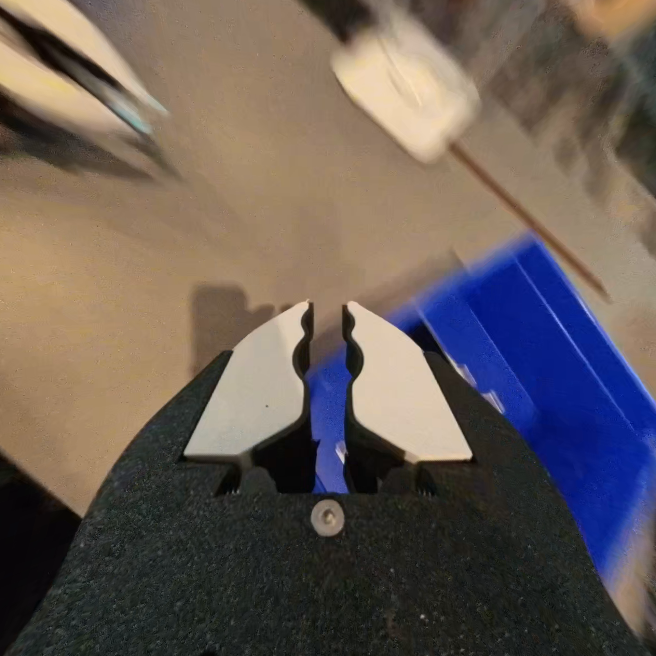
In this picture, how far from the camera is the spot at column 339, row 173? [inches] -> about 13.5in
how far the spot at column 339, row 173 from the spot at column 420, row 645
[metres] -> about 0.386m
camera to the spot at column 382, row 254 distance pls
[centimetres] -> about 33.2cm
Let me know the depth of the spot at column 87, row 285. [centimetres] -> about 23.7cm
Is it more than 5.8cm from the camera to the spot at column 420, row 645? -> no
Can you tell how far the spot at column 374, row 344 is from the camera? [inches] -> about 3.8in
